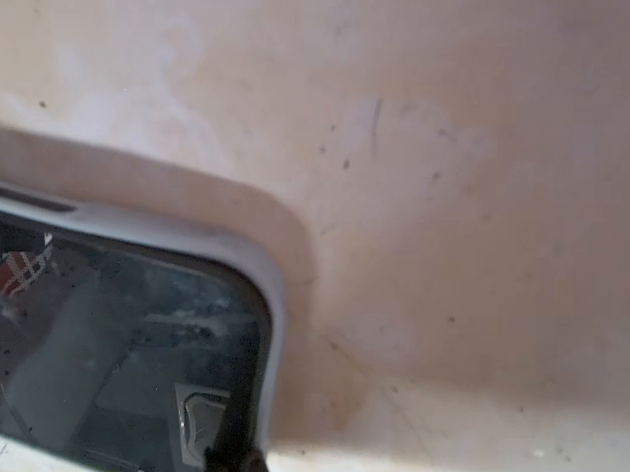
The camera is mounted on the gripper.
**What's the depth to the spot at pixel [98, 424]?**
approximately 9.3 centimetres

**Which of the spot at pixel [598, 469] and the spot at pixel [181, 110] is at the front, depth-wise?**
the spot at pixel [181, 110]

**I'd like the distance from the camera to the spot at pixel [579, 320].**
approximately 7.2 centimetres

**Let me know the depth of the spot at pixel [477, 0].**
approximately 5.5 centimetres

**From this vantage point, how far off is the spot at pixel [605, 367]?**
approximately 7.5 centimetres

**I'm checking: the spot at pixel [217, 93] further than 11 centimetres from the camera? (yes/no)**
no

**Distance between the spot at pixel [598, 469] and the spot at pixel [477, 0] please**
approximately 8.1 centimetres

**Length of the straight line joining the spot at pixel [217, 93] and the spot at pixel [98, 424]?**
approximately 8.4 centimetres

